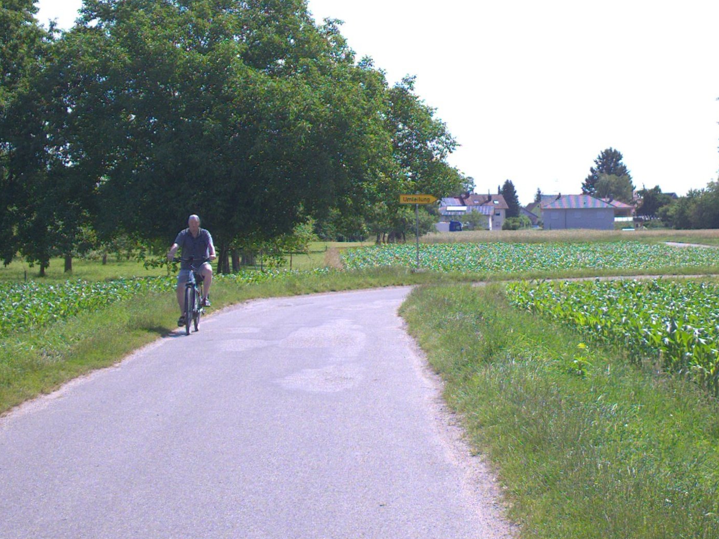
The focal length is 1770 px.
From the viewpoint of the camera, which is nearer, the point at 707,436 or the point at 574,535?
the point at 574,535

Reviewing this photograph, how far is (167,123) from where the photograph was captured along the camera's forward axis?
67.6 meters

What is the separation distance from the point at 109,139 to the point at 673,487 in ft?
197

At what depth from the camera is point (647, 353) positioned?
70.2ft

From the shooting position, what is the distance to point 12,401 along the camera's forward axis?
50.7ft

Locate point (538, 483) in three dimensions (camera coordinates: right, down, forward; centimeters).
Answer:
(102, 121, 1007)

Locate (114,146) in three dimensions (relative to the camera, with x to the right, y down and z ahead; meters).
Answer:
(-9.48, -4.74, 68.71)

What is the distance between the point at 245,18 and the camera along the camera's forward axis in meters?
67.2

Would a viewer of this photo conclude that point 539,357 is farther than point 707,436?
Yes

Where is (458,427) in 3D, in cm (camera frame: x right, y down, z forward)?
(78, 123, 1398)

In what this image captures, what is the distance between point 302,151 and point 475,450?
51.4m

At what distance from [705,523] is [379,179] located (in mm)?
61880

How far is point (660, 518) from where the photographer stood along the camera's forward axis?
24.6 ft

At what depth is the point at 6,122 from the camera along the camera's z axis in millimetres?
68933

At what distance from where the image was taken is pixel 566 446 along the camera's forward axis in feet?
37.1

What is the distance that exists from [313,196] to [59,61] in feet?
47.0

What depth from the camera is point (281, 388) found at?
676 inches

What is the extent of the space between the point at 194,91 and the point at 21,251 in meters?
9.46

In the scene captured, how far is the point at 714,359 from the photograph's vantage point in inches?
701

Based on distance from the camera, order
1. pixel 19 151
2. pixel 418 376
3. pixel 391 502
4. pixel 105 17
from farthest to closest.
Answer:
pixel 19 151
pixel 105 17
pixel 418 376
pixel 391 502

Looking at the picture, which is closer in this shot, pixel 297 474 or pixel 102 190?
pixel 297 474

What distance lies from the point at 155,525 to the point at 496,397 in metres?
5.97

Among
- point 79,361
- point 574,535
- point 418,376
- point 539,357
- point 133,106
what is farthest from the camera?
point 133,106
